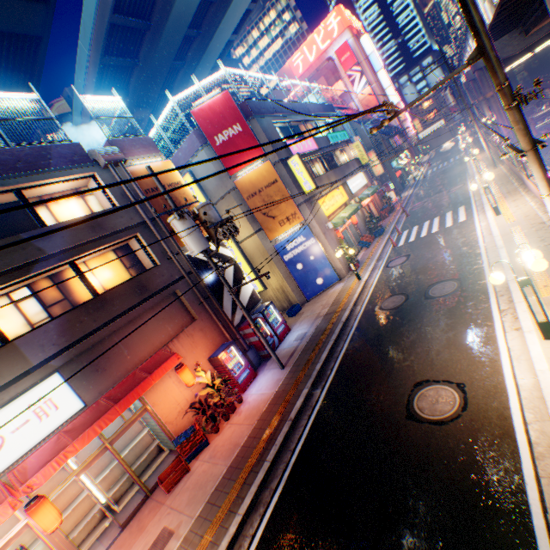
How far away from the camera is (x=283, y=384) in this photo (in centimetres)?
1102

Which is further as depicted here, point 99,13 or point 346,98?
point 346,98

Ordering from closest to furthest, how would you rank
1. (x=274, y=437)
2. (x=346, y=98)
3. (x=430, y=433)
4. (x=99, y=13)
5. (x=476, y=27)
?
1. (x=476, y=27)
2. (x=430, y=433)
3. (x=274, y=437)
4. (x=99, y=13)
5. (x=346, y=98)

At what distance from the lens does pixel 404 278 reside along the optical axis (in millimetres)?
13953

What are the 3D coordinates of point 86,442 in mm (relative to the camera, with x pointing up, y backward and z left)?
(-4796, -7891, 5412)

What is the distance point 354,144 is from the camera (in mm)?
29016

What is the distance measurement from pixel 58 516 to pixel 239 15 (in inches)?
1373

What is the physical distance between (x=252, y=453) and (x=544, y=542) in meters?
6.68

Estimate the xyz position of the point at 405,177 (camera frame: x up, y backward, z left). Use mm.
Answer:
(16449, -46375, -21956)

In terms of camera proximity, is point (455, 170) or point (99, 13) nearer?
point (99, 13)

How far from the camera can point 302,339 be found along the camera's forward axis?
13742 mm

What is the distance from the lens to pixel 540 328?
247 inches

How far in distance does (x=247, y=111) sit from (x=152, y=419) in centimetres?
1720

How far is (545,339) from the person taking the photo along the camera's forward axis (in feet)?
20.8

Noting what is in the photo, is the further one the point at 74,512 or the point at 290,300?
the point at 290,300

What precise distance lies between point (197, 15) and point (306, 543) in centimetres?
3483

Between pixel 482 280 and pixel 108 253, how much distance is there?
49.1 feet

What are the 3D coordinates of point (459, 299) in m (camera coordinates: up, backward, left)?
(-0.88, -9.87, -6.61)

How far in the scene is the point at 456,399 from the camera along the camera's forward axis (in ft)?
21.4

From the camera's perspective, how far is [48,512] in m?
7.11

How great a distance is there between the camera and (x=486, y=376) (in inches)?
260

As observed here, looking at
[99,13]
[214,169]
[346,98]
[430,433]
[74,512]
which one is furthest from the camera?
[346,98]

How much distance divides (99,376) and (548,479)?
11.8 m
